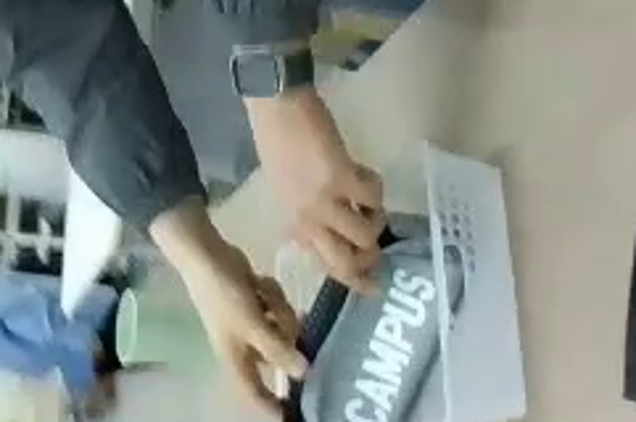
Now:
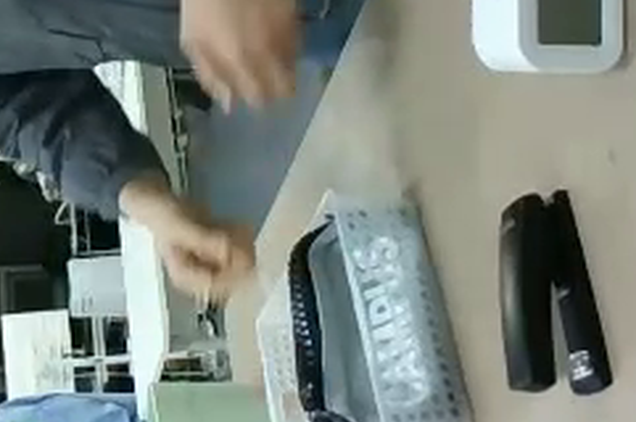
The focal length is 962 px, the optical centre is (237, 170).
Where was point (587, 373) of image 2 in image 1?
out of view
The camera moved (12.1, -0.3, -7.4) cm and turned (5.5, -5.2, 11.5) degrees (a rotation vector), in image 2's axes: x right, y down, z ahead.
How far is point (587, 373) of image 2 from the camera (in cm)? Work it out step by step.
Same point in image 1: out of view, so can't triangulate
Depth by eye ≈ 53.7 cm
